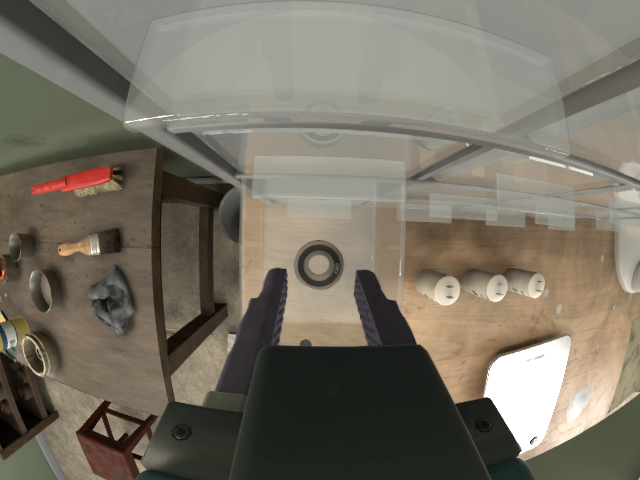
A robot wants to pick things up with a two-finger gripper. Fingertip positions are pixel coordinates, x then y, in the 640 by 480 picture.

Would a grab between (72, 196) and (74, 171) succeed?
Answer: Yes

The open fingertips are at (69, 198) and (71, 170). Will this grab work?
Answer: Yes

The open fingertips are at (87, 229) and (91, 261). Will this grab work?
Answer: Yes

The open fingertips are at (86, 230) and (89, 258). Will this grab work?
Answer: Yes

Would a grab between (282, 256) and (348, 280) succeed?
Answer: Yes

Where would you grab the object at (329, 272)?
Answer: [[284, 268], [353, 252]]

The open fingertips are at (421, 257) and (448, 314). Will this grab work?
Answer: Yes

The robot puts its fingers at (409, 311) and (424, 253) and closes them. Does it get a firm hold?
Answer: No

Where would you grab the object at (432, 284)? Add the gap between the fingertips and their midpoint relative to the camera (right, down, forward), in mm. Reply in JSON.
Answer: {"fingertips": [[426, 308], [446, 262]], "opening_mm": 50, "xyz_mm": [116, 46, 264]}

